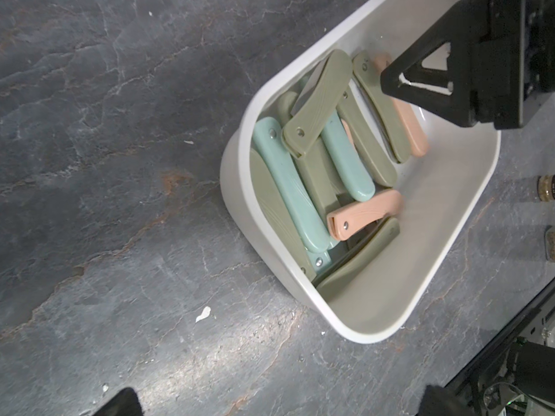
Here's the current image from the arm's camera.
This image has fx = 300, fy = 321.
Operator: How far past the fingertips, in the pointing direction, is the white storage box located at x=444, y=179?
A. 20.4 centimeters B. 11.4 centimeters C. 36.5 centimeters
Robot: A. 20.4 centimeters
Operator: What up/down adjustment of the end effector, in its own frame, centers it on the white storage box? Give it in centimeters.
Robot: 0.4 centimeters up
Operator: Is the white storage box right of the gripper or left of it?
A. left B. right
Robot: B. right
